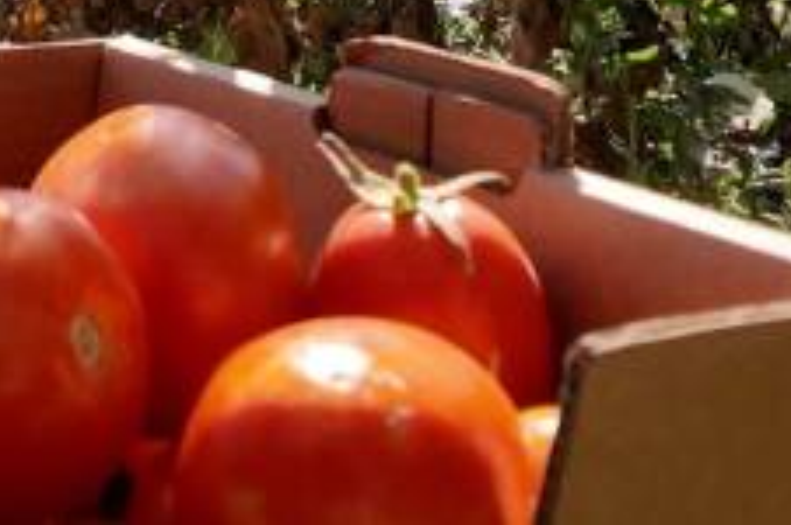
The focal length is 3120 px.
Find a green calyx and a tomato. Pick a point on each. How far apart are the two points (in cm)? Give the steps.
Green calyx: at (411, 194), depth ~ 85.1 cm
Tomato: at (183, 239), depth ~ 84.0 cm
Gap across the image ~ 6.4 cm
Depth gap = 85.1 - 84.0 = 1.1 cm
Total distance = sqrt(gap across the image**2 + depth gap**2) = sqrt(6.4**2 + 1.1**2) = 6.5 cm
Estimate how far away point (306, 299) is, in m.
0.864
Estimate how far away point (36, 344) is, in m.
0.774
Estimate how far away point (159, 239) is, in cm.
84.4
